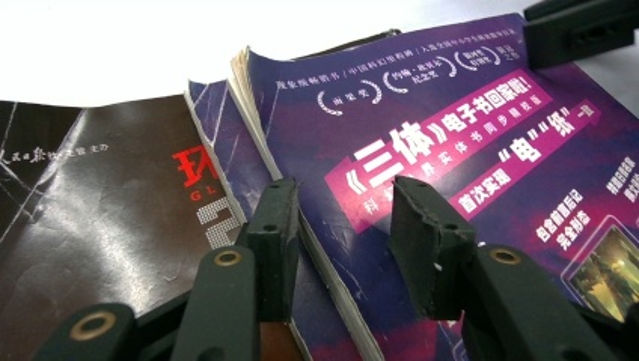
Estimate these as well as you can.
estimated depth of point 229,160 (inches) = 4
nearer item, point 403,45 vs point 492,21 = point 403,45
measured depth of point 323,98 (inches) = 5
